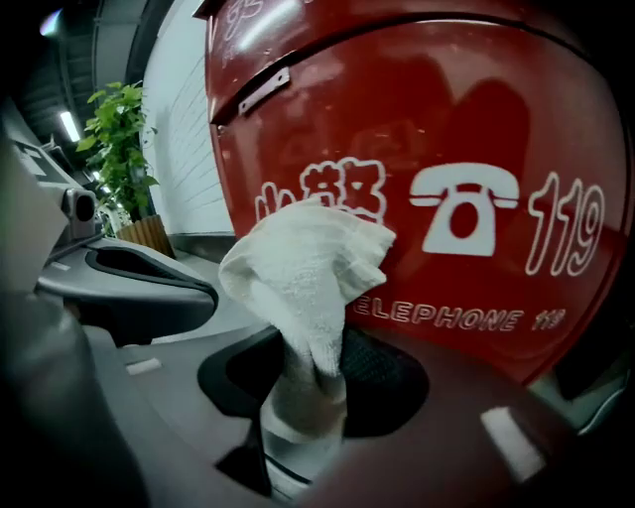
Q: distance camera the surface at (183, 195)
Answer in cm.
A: 75.4 cm
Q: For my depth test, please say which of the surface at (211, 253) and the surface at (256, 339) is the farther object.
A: the surface at (211, 253)
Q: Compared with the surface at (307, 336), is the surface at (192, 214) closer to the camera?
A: nope
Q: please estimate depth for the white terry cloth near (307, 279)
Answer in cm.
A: 8.2 cm
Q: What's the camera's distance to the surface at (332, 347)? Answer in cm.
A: 8.1 cm
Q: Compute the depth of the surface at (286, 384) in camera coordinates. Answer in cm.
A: 8.2 cm
